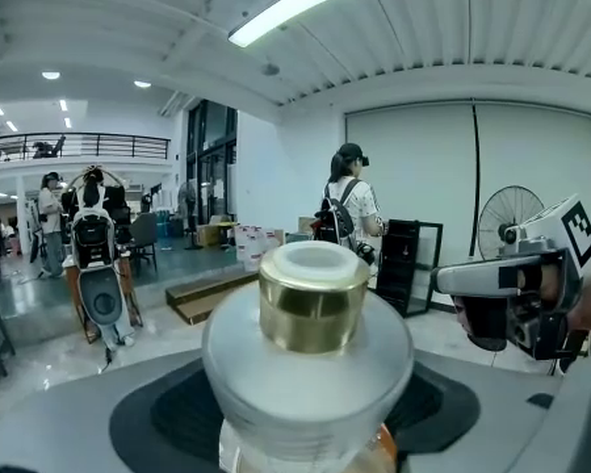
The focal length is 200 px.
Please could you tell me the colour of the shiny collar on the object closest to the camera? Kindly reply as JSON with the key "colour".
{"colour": "gold"}
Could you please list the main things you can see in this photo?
I can see a frosted bottle-like object with a metallic collar, several people, a large fan, cardboard boxes, chairs and a balcony railing.
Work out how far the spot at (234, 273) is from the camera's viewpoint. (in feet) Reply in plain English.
The camera is separated from the spot at (234, 273) by 9.1 ft.
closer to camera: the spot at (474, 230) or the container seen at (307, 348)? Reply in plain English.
Of the container seen at (307, 348) and the spot at (474, 230), the one nearer the lens is the container seen at (307, 348).
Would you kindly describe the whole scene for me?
This is a wide-angle view of a large indoor space with pale walls, a ribbed ceiling and a shiny floor. A translucent object is held close to the camera, while people wearing headgear and backpacks are standing or sitting further back. Another handheld device with a black-and-white marker is visible on the right.
